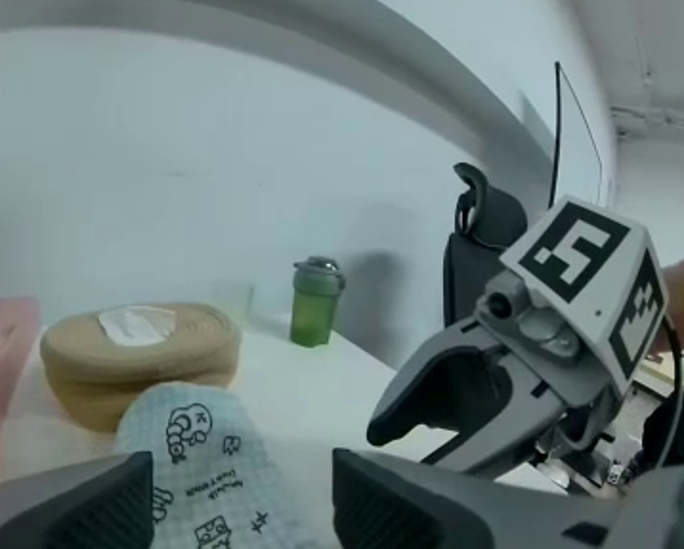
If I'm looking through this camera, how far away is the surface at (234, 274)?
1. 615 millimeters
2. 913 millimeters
1
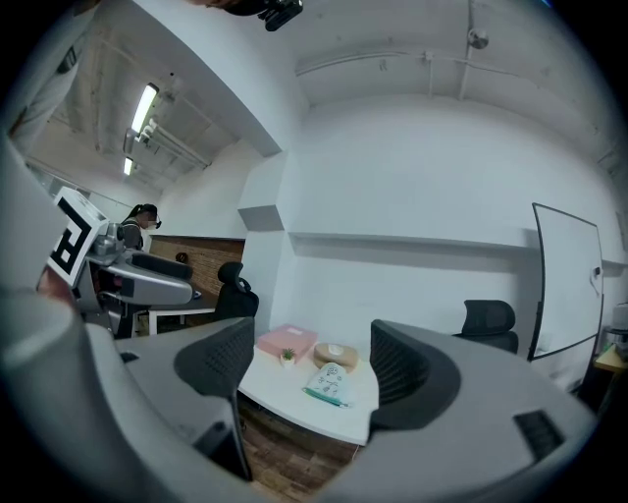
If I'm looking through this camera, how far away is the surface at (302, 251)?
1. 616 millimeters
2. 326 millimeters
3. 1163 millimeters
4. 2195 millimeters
3
